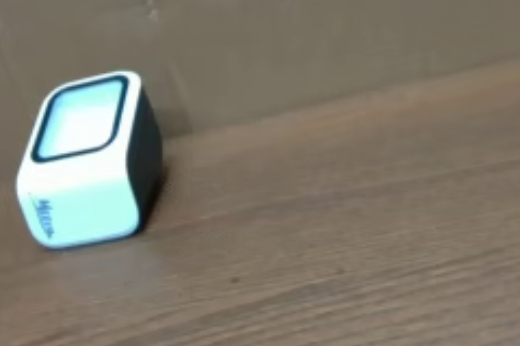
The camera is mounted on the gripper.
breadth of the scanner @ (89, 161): 0.114 m.
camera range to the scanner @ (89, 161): 0.517 m.
